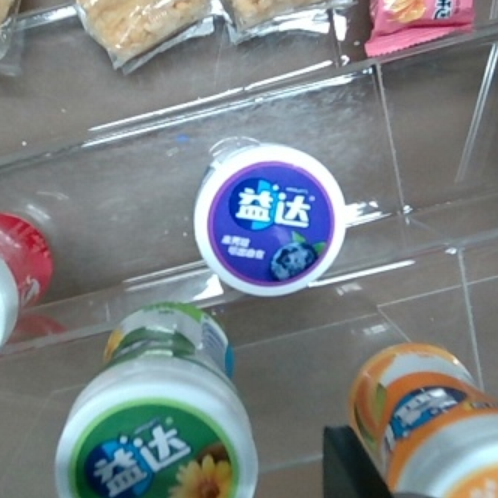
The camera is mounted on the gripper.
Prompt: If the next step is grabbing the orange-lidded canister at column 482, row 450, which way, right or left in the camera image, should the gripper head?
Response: right

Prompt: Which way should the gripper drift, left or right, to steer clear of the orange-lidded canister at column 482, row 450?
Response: left

